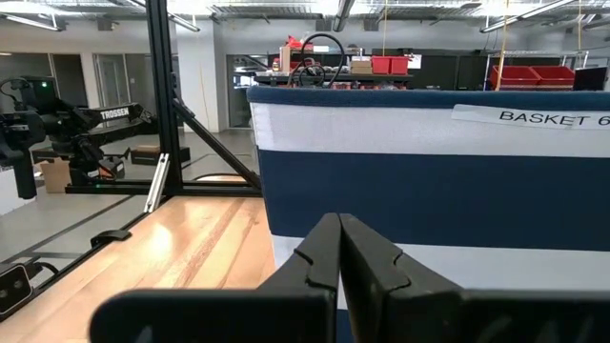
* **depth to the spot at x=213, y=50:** 4964 mm
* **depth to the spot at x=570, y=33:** 4251 mm
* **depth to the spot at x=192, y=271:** 453 mm
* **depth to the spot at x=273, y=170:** 196 mm
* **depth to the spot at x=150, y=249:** 513 mm
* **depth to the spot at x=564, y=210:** 187 mm
